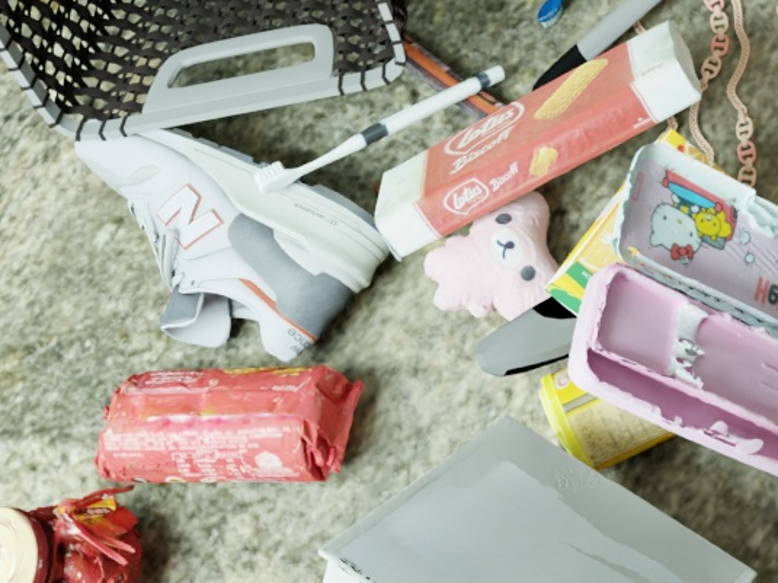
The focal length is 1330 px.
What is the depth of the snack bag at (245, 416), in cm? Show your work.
Edges: (104, 422), (353, 422)
True size: about 16.0 cm
Apparent size = 353 - 104 = 249 px
Distance from the camera = focal length * true size / apparent size = 1330 * 16.0 / 249 = 85.5 cm
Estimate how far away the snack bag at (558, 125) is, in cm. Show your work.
Edges: (375, 226), (692, 57)
True size: about 23.0 cm
Apparent size = sqrt((692 - 375)^2 + (226 - 57)^2) = 359 px
Distance from the camera = focal length * true size / apparent size = 1330 * 23.0 / 359 = 85.2 cm
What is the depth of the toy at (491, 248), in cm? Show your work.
Edges: (423, 265), (558, 265)
True size: about 8.7 cm
Apparent size = 558 - 423 = 135 px
Distance from the camera = focal length * true size / apparent size = 1330 * 8.7 / 135 = 85.7 cm
